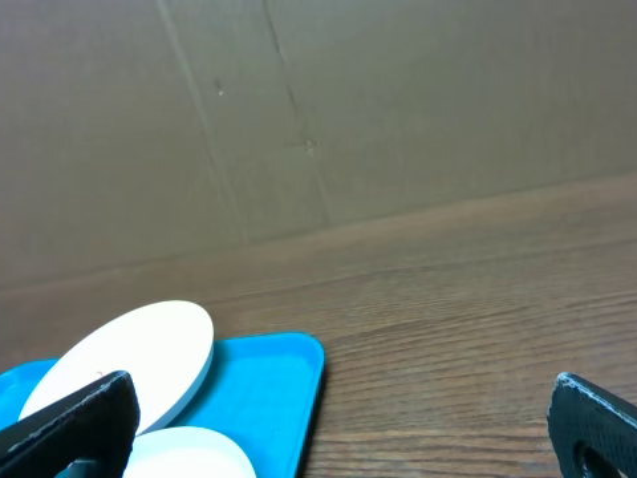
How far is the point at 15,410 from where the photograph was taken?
466 mm

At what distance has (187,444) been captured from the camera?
1.067 ft

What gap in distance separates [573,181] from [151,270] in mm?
645

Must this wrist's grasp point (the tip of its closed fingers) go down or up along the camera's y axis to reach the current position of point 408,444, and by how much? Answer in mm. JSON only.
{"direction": "down", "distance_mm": 104}

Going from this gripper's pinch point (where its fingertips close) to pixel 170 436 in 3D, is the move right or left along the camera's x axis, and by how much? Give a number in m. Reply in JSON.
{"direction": "left", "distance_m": 0.117}

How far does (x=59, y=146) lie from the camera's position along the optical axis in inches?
27.47

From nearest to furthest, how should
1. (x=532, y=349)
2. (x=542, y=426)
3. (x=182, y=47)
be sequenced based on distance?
(x=542, y=426) < (x=532, y=349) < (x=182, y=47)

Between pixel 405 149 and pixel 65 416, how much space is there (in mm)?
558

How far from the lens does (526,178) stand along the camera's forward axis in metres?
0.567

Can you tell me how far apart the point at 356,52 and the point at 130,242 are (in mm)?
486

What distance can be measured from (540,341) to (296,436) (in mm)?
202

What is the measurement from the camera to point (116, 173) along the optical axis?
0.697 m

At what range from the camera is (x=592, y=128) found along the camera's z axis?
1.719 ft

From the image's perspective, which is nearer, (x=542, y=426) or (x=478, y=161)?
(x=542, y=426)

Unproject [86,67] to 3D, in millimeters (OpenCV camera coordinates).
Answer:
(-332, -247, 632)

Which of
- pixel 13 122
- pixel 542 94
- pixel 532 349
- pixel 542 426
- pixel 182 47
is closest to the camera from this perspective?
pixel 542 426

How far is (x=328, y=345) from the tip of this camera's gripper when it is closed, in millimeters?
319

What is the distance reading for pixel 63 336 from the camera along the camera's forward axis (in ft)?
1.960

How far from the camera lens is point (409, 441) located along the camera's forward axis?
0.289 metres

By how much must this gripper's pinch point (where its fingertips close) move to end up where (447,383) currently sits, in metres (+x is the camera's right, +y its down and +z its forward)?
(0.094, 0.075, 0.229)

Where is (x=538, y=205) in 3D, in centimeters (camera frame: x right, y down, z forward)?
(27.5, -4.2, 52.3)

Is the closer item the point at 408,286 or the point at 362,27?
the point at 408,286

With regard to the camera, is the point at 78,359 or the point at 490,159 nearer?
the point at 78,359

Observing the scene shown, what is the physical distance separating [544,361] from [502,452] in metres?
0.085

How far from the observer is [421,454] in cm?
27.8

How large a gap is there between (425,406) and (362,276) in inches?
8.14

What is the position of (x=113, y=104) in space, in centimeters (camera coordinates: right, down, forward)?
(-30.2, -19.9, 64.8)
